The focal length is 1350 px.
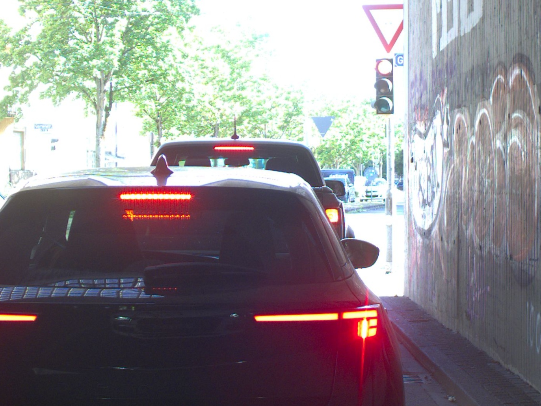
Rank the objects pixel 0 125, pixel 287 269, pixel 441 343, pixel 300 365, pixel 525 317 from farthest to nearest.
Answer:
pixel 0 125
pixel 441 343
pixel 525 317
pixel 287 269
pixel 300 365

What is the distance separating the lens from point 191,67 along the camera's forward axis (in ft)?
190

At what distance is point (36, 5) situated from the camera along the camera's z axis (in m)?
57.1

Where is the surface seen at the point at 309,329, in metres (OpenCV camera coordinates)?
(0.13, 0.42, 4.55)

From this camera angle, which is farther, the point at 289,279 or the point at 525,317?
the point at 525,317

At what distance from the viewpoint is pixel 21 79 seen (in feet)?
215

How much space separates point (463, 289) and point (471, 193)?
3.16 feet

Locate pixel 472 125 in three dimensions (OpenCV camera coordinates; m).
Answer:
(1.76, -0.67, 11.75)

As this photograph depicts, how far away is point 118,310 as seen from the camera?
4.38 m

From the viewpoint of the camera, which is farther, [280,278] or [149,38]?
[149,38]

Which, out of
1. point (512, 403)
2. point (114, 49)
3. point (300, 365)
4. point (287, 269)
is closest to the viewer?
point (300, 365)

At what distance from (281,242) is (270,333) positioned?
18.5 inches

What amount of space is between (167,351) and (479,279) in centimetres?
741

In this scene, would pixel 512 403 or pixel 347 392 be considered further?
pixel 512 403

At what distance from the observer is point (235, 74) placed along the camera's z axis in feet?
218

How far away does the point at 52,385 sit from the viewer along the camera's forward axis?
4371 millimetres

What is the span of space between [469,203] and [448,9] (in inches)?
89.0

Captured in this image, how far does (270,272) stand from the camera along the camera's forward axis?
15.1 ft

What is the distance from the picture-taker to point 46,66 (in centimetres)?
5843

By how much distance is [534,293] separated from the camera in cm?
918

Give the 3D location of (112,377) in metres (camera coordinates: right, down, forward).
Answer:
(-0.50, 0.55, 4.29)

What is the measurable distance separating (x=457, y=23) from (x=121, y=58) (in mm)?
41941

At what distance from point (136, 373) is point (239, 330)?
36 centimetres
